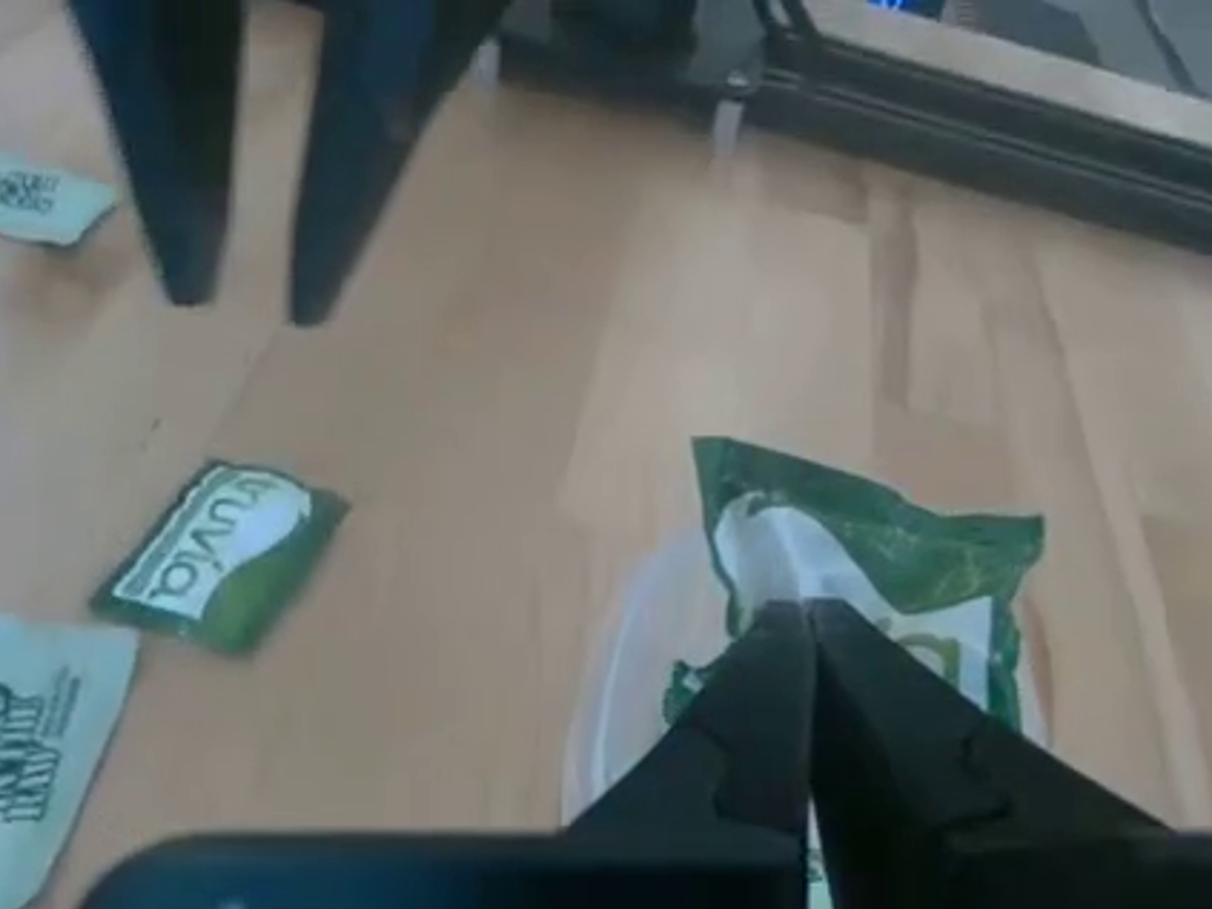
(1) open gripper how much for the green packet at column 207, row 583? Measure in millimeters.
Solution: 50 millimeters
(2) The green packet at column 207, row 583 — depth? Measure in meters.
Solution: 0.218 meters
